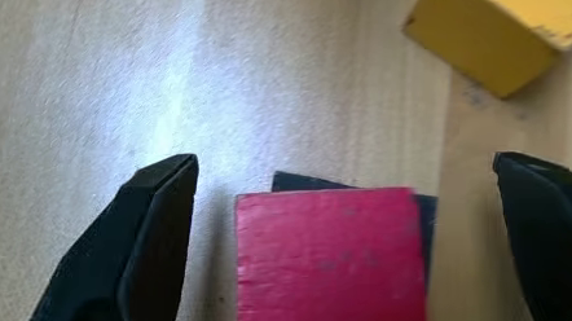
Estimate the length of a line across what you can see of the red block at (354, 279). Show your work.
Real span ~ 3.9 cm
Edge pixels: (238, 284), (423, 277)
Span in pixels = sqrt((423 - 238)**2 + (284 - 277)**2) = 185 px
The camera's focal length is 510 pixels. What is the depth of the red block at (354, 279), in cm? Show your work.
Depth = focal length * real span / span in pixels = 510 * 3.9 / 185 = 10.8 cm
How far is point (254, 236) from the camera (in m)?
0.11
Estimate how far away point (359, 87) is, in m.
0.16
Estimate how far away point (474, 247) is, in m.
0.15
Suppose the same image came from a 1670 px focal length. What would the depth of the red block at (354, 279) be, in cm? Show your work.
Depth = focal length * real span / span in pixels = 1670 * 3.9 / 185 = 35.2 cm
